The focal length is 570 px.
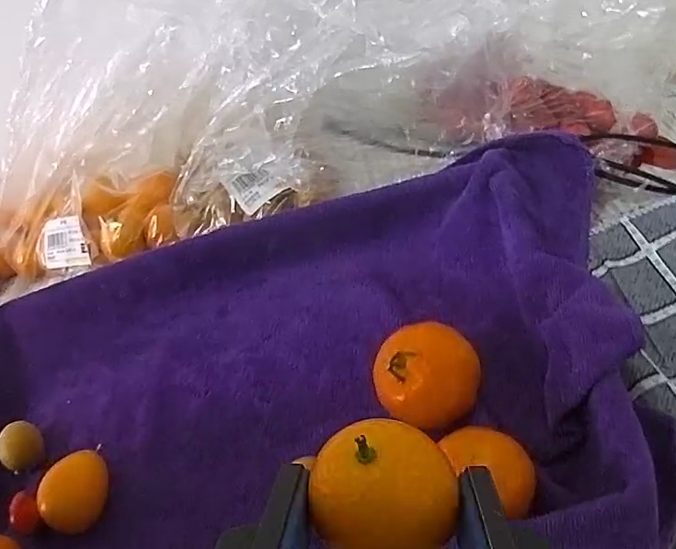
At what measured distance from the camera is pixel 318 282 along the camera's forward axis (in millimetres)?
308

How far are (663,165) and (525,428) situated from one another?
0.211 m

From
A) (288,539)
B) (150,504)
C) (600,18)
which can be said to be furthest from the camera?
(600,18)

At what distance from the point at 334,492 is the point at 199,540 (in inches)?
5.60

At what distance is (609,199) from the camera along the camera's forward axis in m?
0.302

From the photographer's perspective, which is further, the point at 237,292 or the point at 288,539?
the point at 237,292

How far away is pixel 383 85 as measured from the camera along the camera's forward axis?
0.306 metres

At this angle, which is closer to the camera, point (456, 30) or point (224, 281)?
point (456, 30)

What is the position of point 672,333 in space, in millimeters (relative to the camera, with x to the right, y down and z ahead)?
(153, 24, 227)

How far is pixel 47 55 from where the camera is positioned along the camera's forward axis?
1.089ft

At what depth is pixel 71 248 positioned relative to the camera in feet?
1.258

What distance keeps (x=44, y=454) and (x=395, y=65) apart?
11.06 inches

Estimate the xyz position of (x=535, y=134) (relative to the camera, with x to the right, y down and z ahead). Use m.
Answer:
(0.108, -0.080, 0.297)

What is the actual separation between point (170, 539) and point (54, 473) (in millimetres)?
62

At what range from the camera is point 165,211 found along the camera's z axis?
1.250ft

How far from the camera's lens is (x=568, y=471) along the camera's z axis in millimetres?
190

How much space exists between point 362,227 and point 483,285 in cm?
7.6

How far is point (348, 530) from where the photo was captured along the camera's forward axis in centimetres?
9.7

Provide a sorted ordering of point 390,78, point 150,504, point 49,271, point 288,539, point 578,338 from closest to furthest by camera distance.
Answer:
point 288,539 < point 578,338 < point 150,504 < point 390,78 < point 49,271

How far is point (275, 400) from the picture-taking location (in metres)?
0.256

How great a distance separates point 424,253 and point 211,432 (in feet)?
0.468

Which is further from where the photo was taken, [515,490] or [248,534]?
[515,490]

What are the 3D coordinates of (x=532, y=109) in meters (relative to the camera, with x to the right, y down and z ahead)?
(0.122, -0.107, 0.337)
